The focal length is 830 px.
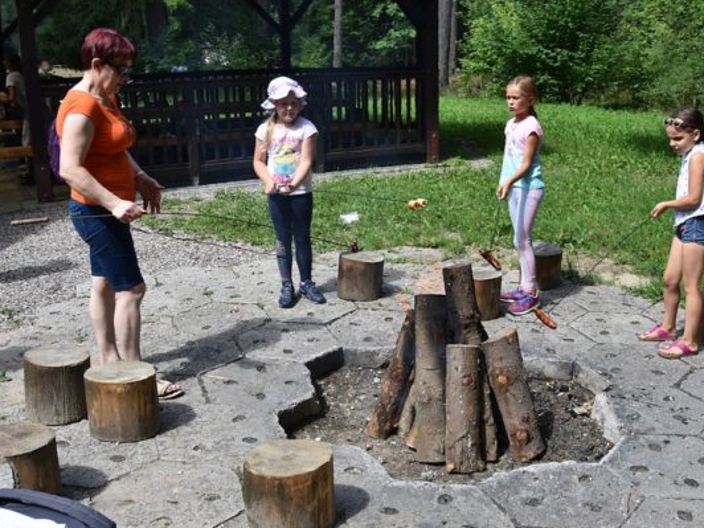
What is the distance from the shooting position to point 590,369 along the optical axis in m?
4.77

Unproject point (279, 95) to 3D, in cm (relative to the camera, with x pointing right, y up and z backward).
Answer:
(-47, 111, -549)

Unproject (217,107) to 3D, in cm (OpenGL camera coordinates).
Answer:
(-176, 205, -1100)

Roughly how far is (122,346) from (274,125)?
2.01 meters

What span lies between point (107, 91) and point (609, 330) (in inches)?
136

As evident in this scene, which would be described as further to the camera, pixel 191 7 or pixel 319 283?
pixel 191 7

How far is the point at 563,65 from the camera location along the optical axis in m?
21.3

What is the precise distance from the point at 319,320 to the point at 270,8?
1415 inches

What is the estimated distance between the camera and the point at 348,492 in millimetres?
3562

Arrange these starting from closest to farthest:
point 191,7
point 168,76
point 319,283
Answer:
point 319,283, point 168,76, point 191,7

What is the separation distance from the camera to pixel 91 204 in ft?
13.8

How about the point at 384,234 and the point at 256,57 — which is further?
the point at 256,57

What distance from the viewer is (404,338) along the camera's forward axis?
4.34 m

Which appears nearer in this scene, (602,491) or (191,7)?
(602,491)

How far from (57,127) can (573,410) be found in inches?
120

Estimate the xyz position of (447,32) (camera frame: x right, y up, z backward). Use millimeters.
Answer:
(3409, 8223, -29381)

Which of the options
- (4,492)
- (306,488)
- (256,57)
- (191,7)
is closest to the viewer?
(4,492)

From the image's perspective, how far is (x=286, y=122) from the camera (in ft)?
18.7

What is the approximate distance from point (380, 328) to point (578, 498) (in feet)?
7.50

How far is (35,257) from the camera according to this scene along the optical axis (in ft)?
25.4

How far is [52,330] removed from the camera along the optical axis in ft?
18.9

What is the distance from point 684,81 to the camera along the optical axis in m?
19.9

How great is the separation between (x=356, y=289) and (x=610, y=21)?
18.3 metres
